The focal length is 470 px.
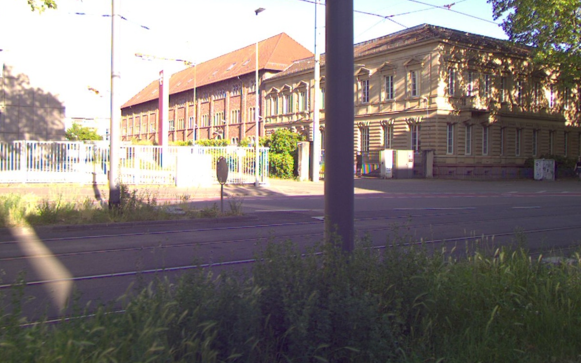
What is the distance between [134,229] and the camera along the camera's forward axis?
30.4ft

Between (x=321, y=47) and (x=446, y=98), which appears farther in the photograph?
(x=446, y=98)

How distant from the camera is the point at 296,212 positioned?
12.8 metres

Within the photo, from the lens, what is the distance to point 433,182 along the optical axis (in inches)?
1155

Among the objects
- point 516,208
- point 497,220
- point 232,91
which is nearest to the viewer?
point 497,220

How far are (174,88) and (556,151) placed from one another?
53.8m

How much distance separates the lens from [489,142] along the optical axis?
134ft

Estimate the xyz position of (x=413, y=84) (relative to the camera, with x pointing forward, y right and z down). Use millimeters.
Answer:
(38513, 9613, -7440)

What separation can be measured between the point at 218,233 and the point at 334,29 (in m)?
5.87

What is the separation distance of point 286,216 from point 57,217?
5.35 m

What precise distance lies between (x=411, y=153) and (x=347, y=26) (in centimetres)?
3591

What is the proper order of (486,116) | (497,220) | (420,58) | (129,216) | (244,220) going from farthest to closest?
(486,116) → (420,58) → (497,220) → (244,220) → (129,216)

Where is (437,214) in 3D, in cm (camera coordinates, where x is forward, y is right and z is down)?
(1330, 389, 83)

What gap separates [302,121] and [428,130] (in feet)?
51.1

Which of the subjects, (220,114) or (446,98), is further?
(220,114)

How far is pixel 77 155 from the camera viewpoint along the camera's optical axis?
20.7m

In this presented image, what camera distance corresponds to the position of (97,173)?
2164 centimetres

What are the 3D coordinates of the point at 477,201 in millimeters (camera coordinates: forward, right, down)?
(17537, 6472, 626)

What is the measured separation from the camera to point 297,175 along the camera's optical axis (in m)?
30.0

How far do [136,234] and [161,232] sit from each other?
0.57 meters

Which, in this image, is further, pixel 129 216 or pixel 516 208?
pixel 516 208

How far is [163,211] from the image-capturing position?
35.3 feet

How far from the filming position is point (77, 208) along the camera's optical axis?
1006 cm
